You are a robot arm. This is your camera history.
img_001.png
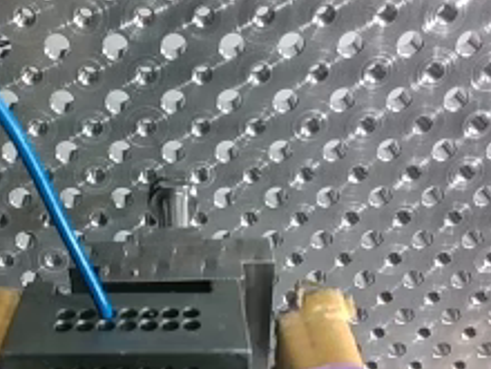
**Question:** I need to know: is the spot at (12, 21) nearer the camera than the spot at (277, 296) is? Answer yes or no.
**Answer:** yes

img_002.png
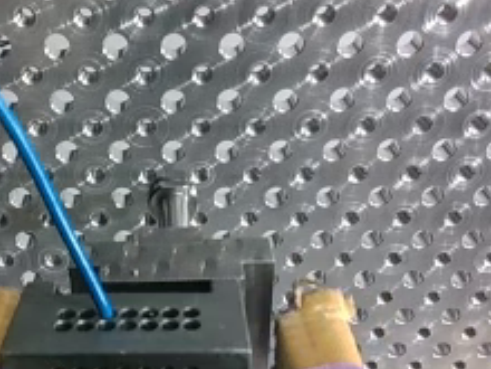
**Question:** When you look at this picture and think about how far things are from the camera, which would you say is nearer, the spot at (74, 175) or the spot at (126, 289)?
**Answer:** the spot at (126, 289)

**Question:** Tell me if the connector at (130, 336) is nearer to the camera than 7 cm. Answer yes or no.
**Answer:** no

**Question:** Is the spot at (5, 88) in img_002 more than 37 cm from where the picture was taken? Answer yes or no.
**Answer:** no

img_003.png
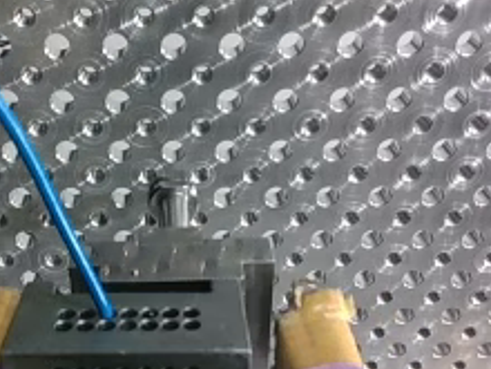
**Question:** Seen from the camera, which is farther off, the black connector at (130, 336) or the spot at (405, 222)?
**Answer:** the spot at (405, 222)

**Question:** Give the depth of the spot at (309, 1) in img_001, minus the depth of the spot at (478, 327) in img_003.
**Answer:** -7.8 cm

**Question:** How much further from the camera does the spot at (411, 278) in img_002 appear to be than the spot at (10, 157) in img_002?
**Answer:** about 4.7 cm

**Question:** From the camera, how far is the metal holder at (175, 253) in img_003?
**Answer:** about 13.5 cm

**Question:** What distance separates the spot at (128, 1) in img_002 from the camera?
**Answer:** about 22.1 cm

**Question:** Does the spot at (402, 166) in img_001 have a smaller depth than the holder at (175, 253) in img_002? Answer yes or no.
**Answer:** no

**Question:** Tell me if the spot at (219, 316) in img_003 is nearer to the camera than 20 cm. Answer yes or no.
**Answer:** yes

